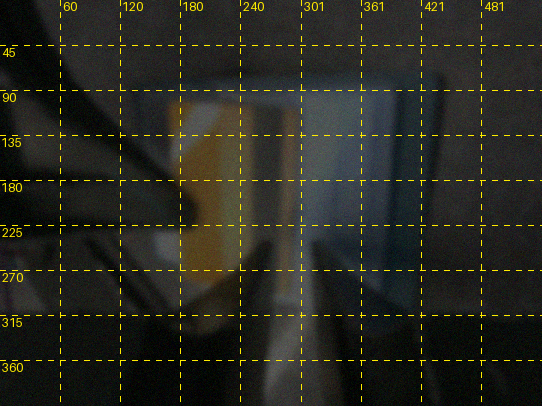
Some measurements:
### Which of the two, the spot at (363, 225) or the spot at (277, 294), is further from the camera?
The spot at (277, 294)

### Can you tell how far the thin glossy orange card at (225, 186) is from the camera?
16.1 cm

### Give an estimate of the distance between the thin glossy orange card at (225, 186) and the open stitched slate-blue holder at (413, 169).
7.7 cm

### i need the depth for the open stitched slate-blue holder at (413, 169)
13.0 cm

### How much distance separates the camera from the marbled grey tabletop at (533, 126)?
10.8 cm

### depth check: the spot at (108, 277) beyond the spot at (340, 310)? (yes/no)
Yes

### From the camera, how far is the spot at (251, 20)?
17.4 cm

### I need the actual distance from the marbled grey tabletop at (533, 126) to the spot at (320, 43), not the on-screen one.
8.6 cm

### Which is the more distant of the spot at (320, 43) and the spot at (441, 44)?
The spot at (320, 43)

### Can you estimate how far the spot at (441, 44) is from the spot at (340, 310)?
9.9 cm

